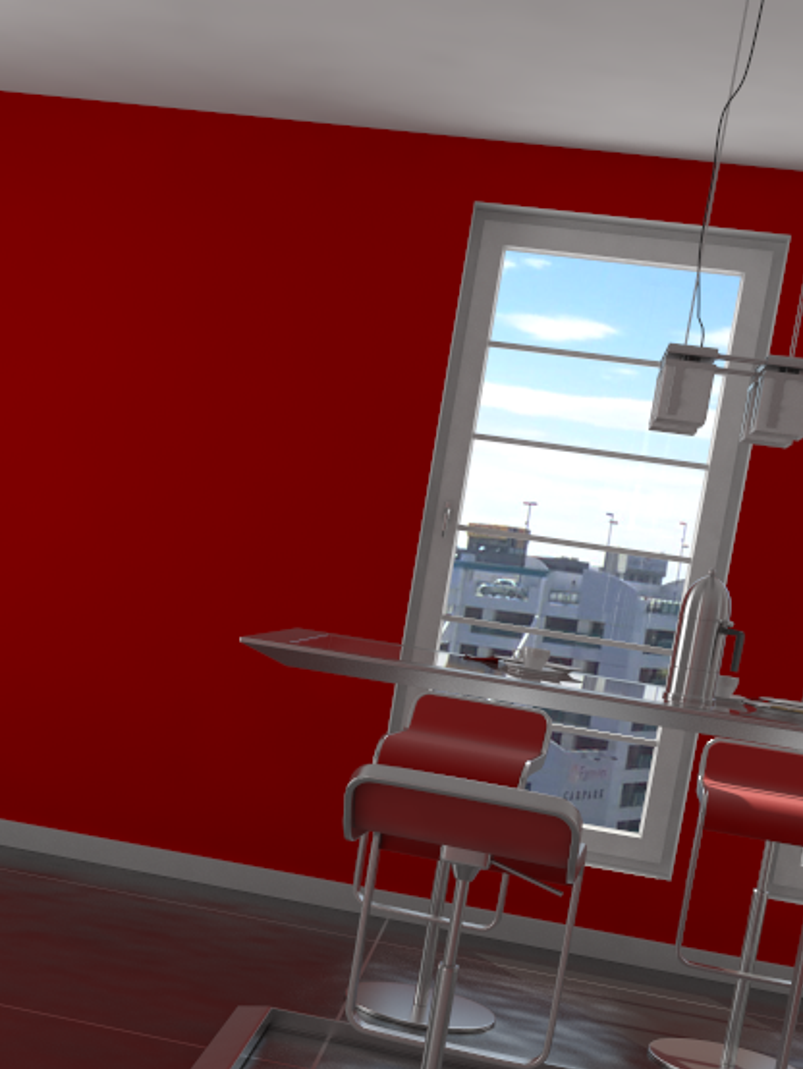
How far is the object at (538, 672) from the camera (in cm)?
384.7
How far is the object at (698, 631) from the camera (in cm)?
370.5
